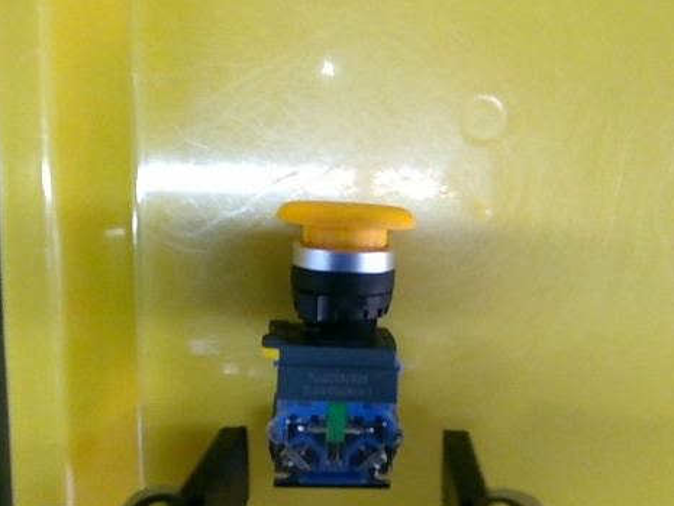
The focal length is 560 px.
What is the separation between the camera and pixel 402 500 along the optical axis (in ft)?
0.605

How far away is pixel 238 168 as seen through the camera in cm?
17.5

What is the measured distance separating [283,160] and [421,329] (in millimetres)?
69

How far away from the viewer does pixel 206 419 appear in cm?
18.0

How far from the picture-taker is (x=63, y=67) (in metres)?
0.152

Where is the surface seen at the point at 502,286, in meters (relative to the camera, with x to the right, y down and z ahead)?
(0.054, 0.011, 0.180)

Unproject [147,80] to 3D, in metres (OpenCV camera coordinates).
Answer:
(-0.056, -0.052, 0.173)

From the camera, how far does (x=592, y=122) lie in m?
0.177

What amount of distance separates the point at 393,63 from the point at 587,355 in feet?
0.379

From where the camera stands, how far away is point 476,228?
17.8 centimetres

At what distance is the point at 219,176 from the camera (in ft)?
0.575

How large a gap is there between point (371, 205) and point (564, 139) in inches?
2.63

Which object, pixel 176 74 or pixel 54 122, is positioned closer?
pixel 54 122

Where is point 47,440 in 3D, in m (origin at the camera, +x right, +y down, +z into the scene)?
(-0.076, 0.049, 0.153)

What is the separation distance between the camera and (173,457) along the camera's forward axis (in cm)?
18.1

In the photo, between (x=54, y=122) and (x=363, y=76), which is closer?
(x=54, y=122)

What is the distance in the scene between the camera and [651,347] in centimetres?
18.2

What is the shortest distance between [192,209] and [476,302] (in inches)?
3.71

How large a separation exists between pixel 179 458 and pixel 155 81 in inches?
4.60

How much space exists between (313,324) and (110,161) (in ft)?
0.248

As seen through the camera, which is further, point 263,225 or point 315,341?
point 263,225
